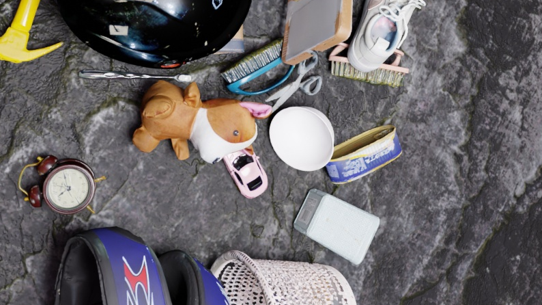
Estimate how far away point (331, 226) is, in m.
1.046
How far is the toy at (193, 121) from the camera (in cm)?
98.1
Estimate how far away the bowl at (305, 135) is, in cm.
107.9
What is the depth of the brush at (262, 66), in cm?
106.3
